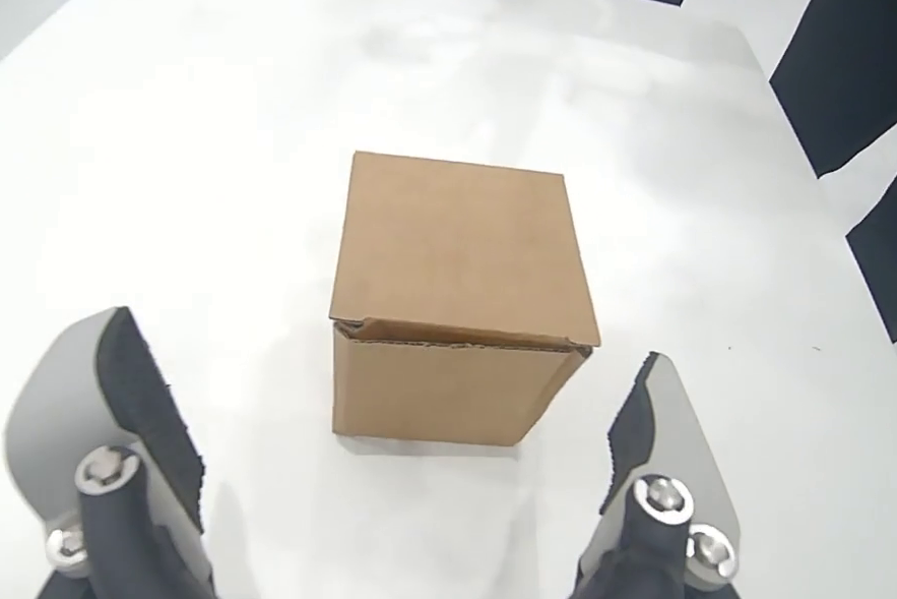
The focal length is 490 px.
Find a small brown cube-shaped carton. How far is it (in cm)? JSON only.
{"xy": [464, 319], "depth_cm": 14.6}
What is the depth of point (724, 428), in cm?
22.3
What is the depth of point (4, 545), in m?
0.179
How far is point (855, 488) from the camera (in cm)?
20.9
